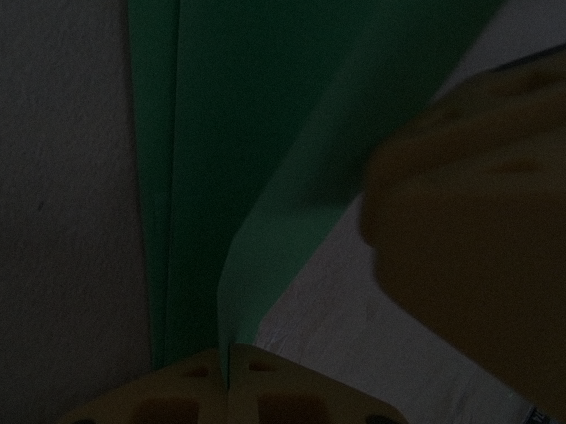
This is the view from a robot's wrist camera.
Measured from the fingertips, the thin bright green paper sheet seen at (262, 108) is 0.055 m away.
